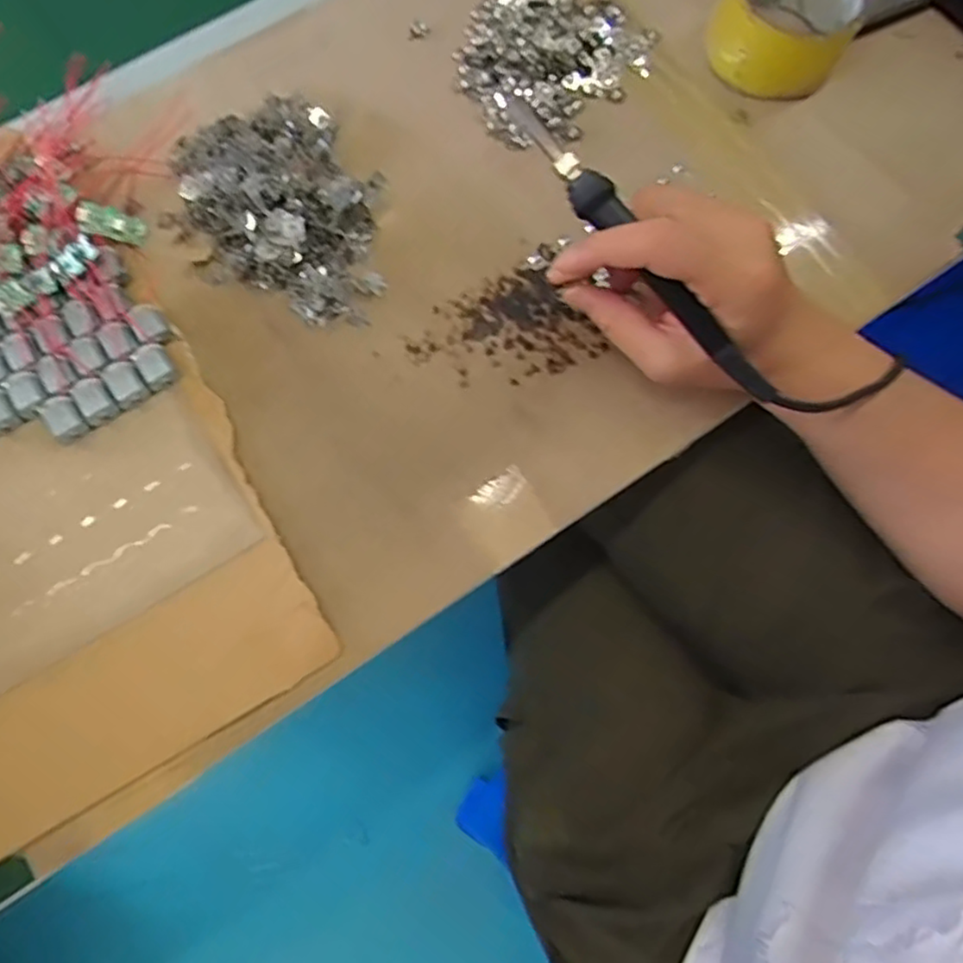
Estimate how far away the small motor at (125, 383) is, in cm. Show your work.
Edges: (111, 363), (136, 404)
True size ≈ 2.8 cm
Apparent size = √((136 - 111)² + (404 - 363)²) = 48 px
Focal length ≈ 660 px
Depth = focal length · true size / apparent size = 660 · 2.8 / 48 = 38.5 cm
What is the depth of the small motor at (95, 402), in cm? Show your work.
Edges: (81, 379), (106, 421)
True size ≈ 2.8 cm
Apparent size = √((106 - 81)² + (421 - 379)²) = 49 px
Depth = focal length · true size / apparent size = 660 · 2.8 / 49 = 37.7 cm
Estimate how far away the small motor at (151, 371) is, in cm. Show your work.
Edges: (143, 345), (165, 387)
True size ≈ 2.8 cm
Apparent size = √((165 - 143)² + (387 - 345)²) = 47 px
Depth = focal length · true size / apparent size = 660 · 2.8 / 47 = 39.3 cm
